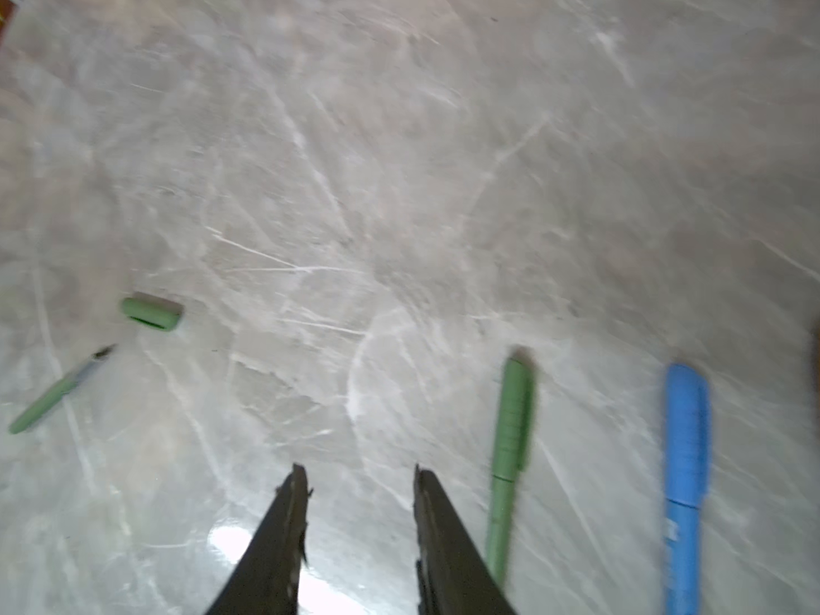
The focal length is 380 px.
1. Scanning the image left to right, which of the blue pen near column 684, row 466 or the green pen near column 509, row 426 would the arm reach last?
The blue pen.
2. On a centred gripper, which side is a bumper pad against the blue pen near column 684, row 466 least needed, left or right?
Left.
